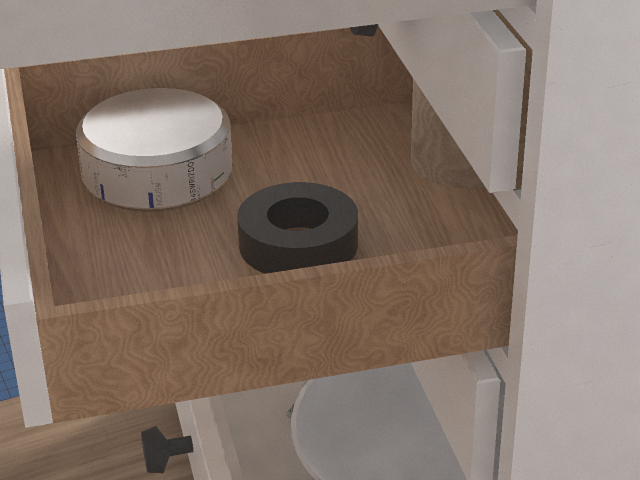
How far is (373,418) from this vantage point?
33.80 inches

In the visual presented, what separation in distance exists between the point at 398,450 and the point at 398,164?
0.587ft

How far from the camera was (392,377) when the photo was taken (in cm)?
87.5

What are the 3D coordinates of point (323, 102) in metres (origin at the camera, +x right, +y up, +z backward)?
(0.002, 0.083, -0.833)

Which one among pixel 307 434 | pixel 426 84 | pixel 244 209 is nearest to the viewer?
pixel 426 84

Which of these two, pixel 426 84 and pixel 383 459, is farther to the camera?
pixel 383 459

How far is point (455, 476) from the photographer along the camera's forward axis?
818 mm

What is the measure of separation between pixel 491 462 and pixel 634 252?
14.5cm

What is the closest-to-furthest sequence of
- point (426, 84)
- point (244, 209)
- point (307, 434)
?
point (426, 84), point (244, 209), point (307, 434)

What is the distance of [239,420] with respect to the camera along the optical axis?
0.868 metres

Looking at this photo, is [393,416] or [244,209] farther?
[393,416]

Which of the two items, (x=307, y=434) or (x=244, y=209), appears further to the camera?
(x=307, y=434)

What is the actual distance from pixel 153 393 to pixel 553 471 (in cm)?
20.1

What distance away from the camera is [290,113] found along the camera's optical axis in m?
0.832

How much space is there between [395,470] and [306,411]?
0.210ft

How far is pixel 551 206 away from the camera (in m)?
0.580

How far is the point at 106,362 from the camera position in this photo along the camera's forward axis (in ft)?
1.966

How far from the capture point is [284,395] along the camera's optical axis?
887 mm

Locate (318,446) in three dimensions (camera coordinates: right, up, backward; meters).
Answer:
(-0.001, -0.123, -0.820)

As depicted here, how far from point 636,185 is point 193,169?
25.4 centimetres

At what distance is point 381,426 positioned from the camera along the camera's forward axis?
2.806ft

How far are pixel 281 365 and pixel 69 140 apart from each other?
250 mm

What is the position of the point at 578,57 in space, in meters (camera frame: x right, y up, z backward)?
(0.102, 0.072, -0.542)
